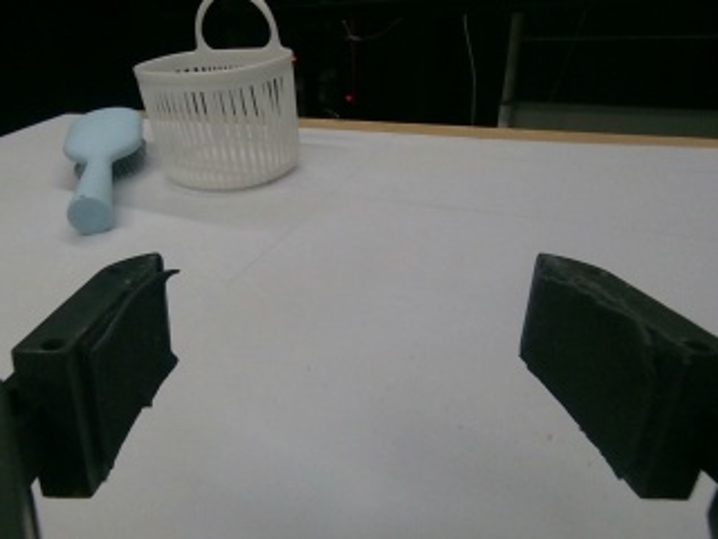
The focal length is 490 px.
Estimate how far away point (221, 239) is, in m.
0.331
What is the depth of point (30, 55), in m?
1.212
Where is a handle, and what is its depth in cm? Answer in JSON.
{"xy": [90, 214], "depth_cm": 34.8}
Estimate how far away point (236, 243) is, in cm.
32.2
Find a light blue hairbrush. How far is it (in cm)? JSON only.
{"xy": [104, 147], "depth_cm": 43.0}
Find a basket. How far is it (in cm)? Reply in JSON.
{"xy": [216, 93], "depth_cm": 34.9}
